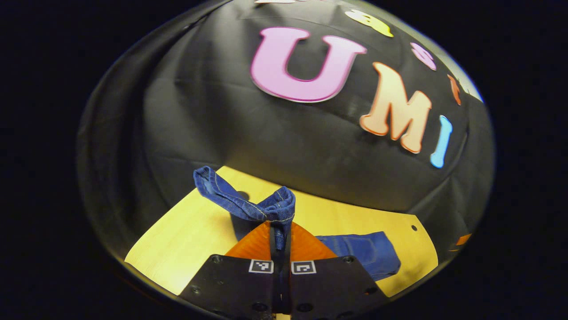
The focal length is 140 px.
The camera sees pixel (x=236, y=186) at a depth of 448 millimeters.
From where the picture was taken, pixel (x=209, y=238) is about 242 millimeters away.
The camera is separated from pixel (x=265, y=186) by 502 millimeters.
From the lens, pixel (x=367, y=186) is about 475 millimeters away.
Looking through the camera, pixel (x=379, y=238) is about 305 millimeters away.
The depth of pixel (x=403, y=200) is 457 millimeters.
